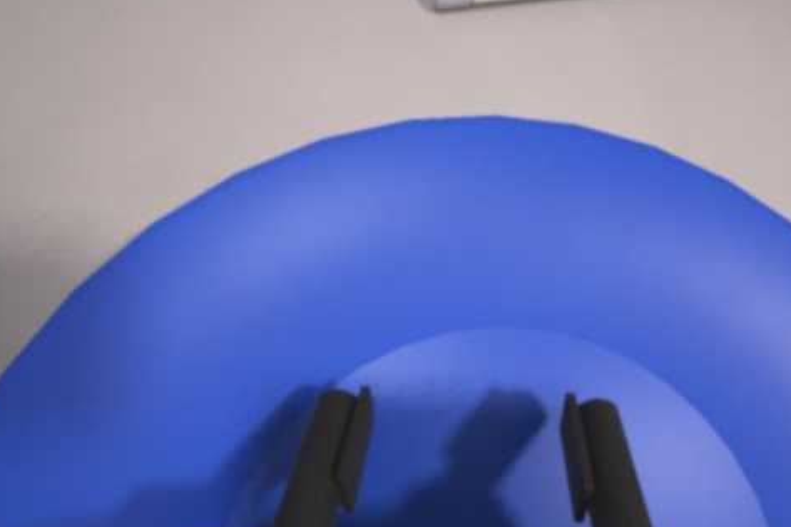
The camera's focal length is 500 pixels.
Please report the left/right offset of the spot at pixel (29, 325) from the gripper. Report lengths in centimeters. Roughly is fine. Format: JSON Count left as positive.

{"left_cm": 11}

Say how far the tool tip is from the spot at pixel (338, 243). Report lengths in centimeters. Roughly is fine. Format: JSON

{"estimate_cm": 5}

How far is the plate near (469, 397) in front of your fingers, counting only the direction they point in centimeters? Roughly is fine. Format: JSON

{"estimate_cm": 1}

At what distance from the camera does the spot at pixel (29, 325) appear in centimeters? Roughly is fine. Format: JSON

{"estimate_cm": 13}

